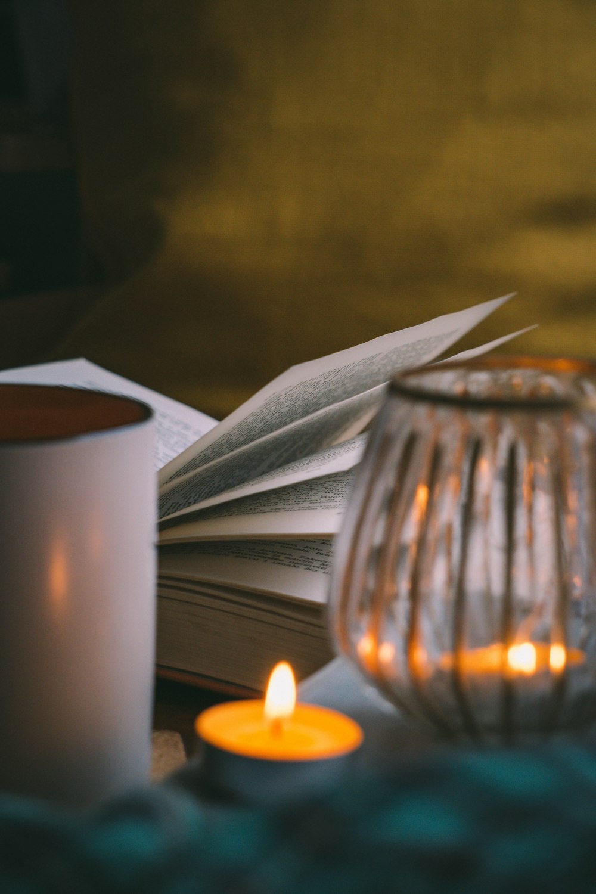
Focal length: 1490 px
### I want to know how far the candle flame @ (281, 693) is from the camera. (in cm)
35.7cm.

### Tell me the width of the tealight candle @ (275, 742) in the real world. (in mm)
37mm.

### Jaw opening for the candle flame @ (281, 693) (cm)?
0.7cm.

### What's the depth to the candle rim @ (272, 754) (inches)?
13.5in.

